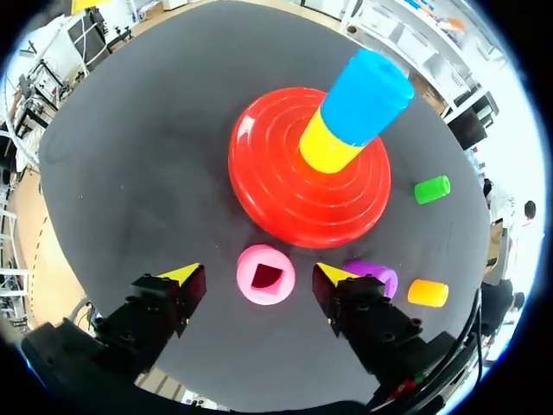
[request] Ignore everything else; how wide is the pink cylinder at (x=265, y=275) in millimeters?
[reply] 12 mm
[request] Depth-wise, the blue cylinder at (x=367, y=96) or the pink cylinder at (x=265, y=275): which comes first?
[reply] The blue cylinder
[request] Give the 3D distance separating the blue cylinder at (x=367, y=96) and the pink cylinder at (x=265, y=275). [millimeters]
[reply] 110 mm
